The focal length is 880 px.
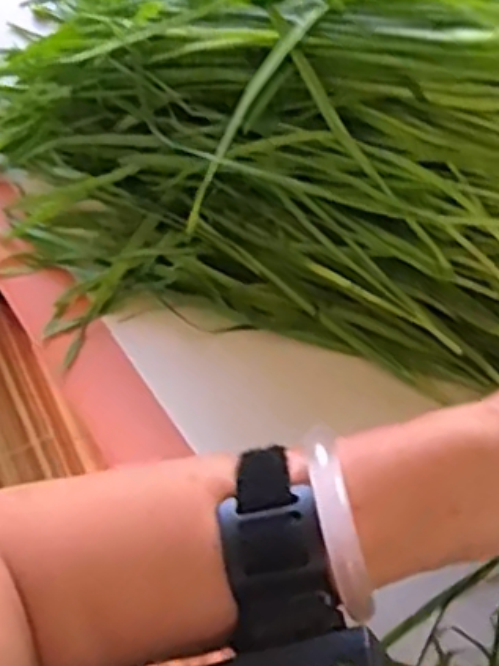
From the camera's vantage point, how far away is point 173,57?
437mm

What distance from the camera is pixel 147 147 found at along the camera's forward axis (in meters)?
0.46

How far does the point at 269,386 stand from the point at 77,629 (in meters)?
0.17

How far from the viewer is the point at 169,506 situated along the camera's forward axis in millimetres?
316

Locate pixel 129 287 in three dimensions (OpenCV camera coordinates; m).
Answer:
(-0.059, -0.023, 0.461)

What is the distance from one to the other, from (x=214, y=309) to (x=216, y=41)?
5.05 inches

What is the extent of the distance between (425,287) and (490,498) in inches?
5.21

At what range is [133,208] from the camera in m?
0.47

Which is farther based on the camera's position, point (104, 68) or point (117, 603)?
point (104, 68)

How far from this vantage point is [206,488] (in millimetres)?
323

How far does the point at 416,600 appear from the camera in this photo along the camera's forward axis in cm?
37.4

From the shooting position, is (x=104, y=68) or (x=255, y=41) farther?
(x=104, y=68)

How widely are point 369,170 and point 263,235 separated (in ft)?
0.25

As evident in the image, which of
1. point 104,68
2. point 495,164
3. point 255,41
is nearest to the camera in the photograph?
point 495,164

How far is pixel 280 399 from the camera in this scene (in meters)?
0.44

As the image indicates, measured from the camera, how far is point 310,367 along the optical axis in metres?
0.44

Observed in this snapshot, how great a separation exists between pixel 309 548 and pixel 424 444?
56 millimetres

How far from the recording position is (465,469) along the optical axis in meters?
0.31

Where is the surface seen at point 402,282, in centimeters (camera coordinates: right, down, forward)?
(7.4, -2.4, 42.0)

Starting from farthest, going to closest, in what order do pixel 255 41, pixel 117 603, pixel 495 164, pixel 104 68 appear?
pixel 104 68
pixel 255 41
pixel 495 164
pixel 117 603

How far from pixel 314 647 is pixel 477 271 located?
184 mm

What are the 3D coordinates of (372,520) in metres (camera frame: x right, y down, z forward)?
(0.045, 0.068, 0.313)
